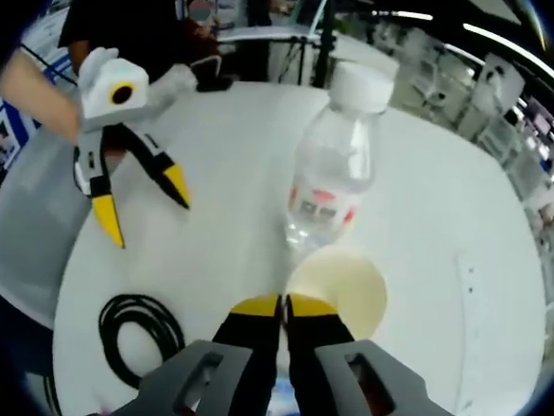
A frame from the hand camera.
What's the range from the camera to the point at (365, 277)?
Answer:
4.7 in
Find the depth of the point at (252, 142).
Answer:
12.2 in
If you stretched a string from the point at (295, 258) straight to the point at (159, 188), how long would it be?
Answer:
8.1 in
